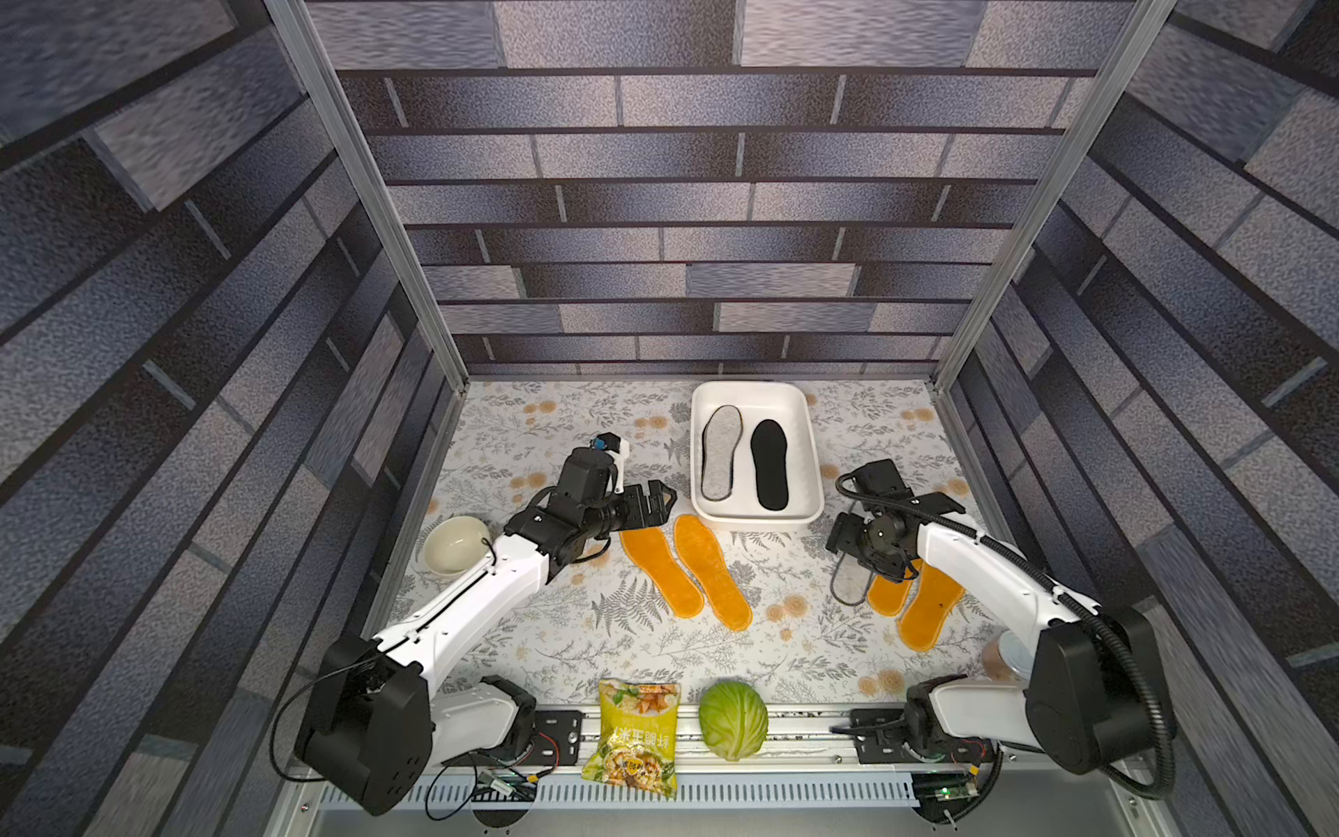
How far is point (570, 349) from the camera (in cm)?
121.4
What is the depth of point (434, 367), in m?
1.182
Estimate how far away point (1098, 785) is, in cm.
72.9
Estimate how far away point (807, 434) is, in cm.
104.5
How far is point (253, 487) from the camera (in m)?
0.661
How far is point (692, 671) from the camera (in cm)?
82.0
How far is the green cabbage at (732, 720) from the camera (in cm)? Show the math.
Edges: (697, 720), (768, 720)
Actual size ≈ 10.0 cm
Size in pixels = 768 - 697 = 71 px
Focal length ≈ 510 px
Distance from the camera = focal length × actual size / size in pixels = 510 × 10.0 / 71 = 71.8 cm
